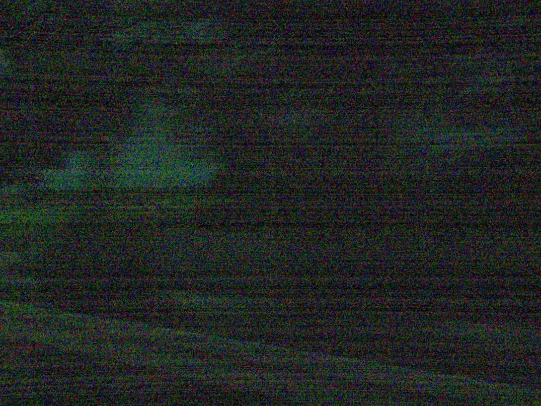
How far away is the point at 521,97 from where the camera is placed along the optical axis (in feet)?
13.5

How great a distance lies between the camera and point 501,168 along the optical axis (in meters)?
4.56

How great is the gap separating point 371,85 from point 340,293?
2129mm

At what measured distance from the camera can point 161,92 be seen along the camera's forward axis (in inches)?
344

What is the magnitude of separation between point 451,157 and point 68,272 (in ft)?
20.7

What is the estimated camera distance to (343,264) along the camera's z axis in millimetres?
5357

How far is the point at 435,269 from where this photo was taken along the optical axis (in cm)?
485

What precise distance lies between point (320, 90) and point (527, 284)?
2.94m

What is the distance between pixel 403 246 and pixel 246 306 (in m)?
9.06

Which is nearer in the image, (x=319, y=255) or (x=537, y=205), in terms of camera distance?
(x=537, y=205)

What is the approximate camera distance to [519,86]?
4474 millimetres

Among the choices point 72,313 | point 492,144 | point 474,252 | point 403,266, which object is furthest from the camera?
point 72,313

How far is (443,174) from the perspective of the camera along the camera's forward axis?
514 cm

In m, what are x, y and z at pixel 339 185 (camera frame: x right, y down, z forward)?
(0.82, -0.20, 5.80)

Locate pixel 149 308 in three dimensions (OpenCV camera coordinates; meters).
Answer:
(-1.84, 1.56, 7.71)

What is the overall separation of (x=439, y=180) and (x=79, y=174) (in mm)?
5949

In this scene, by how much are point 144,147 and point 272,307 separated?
643 cm

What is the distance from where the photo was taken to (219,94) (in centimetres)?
697

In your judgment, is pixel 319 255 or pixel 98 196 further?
pixel 98 196

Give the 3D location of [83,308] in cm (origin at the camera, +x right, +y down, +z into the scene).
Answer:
(-292, 160, 798)

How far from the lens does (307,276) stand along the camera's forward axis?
5.15 meters

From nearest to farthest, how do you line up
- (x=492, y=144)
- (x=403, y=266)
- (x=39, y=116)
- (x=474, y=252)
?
(x=492, y=144)
(x=474, y=252)
(x=403, y=266)
(x=39, y=116)

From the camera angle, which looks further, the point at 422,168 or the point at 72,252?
the point at 72,252
